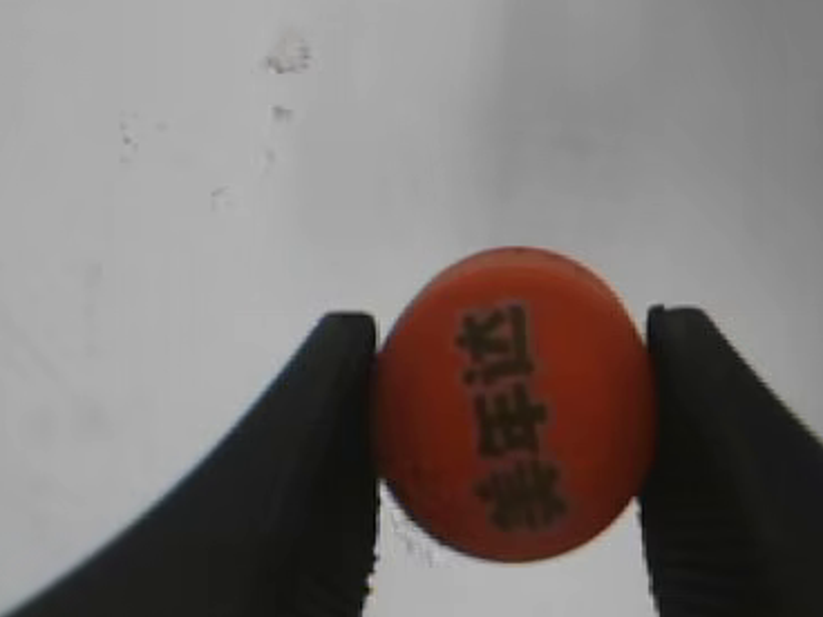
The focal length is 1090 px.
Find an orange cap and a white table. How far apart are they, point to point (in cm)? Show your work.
Orange cap: pixel (515, 403), depth ≈ 10.1 cm
White table: pixel (144, 7), depth ≈ 18.4 cm
Difference in the image plane ≈ 7.9 cm
Depth difference = 18.4 - 10.1 = 8.3 cm
Total distance = √(difference in the image plane² + depth difference²) = √(7.9² + 8.3²) = 11.5 cm
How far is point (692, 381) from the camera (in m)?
0.099
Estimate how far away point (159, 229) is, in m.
0.187
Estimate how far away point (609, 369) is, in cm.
10.4
